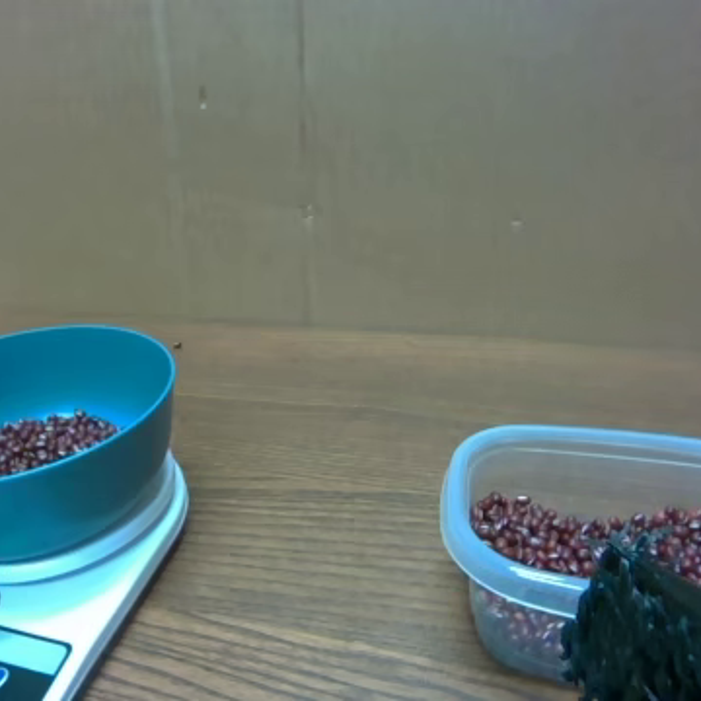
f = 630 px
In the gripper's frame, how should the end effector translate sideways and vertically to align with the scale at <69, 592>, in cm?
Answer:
Left 10.9cm, then down 16.8cm
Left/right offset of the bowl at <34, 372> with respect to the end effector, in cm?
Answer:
Left 16.7cm
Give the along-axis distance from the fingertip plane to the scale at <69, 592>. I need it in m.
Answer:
About 0.160m
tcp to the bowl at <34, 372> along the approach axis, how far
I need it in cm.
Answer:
About 29.5cm
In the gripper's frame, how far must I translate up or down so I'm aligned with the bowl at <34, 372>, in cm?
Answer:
Down 11.5cm
